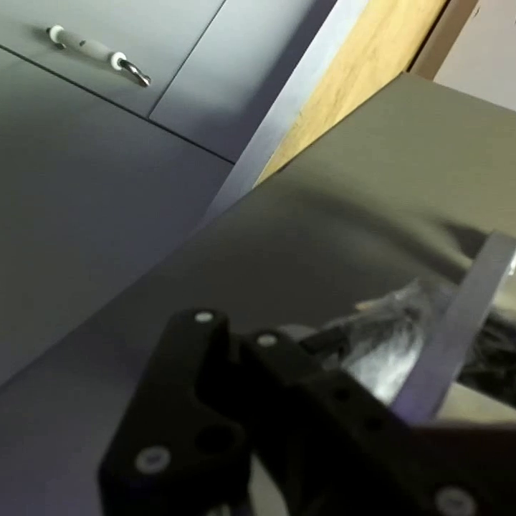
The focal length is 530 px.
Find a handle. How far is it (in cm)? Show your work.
Position in the image: (68, 40)
Edges: (46, 30), (147, 76)
Apparent size = sqrt((147 - 46)^2 + (76 - 30)^2) = 111 px
Physical size: about 12.0 cm
Depth = focal length * physical size / apparent size = 530 * 12.0 / 111 = 57.3 cm
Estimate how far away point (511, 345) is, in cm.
13.7
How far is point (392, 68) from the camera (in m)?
0.614
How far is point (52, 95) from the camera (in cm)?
55.5
